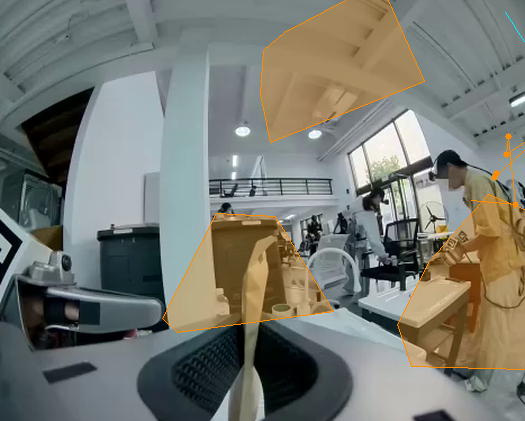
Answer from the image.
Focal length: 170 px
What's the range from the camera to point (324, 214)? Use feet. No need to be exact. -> approx. 22 feet
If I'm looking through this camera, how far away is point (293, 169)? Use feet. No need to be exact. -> approx. 22 feet
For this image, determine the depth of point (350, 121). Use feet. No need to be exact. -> approx. 16 feet
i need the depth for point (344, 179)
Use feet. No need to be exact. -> approx. 20 feet
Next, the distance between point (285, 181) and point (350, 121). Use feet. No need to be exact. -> approx. 10 feet
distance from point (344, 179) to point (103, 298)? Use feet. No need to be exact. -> approx. 23 feet
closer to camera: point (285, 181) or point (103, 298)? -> point (103, 298)
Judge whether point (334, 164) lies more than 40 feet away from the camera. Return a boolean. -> false
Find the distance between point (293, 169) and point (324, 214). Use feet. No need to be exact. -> approx. 7 feet
